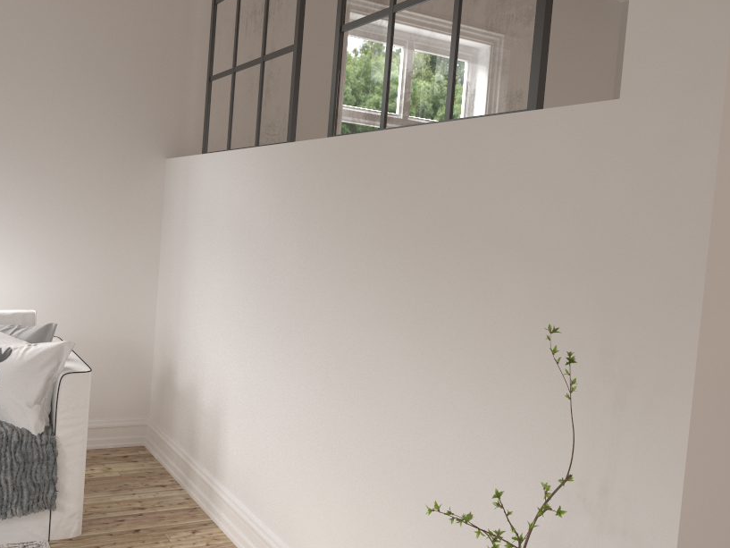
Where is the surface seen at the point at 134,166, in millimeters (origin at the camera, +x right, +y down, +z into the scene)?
(-1193, -555, 4119)

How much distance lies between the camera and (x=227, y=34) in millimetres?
3804

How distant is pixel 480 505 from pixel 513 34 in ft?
3.74

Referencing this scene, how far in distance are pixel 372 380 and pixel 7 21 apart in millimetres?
2737

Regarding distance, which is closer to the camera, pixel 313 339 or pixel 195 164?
pixel 313 339

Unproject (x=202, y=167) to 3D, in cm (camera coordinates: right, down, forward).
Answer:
(-75, -49, 366)

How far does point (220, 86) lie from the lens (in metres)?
3.86

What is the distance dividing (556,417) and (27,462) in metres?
2.09

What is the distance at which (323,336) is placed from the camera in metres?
2.53

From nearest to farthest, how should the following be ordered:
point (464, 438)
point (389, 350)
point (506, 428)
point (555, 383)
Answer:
point (555, 383)
point (506, 428)
point (464, 438)
point (389, 350)

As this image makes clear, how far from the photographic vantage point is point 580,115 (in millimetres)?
1586

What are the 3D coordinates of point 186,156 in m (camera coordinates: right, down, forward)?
(-0.87, -0.57, 3.89)

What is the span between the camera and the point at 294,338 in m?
2.72

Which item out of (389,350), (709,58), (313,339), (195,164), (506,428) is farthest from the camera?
(195,164)

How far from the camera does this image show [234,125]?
3667mm

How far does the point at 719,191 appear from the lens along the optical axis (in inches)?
51.9

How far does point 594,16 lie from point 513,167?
14.2ft

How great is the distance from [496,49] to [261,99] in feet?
5.21

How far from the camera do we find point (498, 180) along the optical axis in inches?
71.0

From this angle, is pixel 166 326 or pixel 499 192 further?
pixel 166 326

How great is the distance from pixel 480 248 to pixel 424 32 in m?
0.80

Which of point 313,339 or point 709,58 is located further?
point 313,339

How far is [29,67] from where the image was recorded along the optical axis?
3.84m
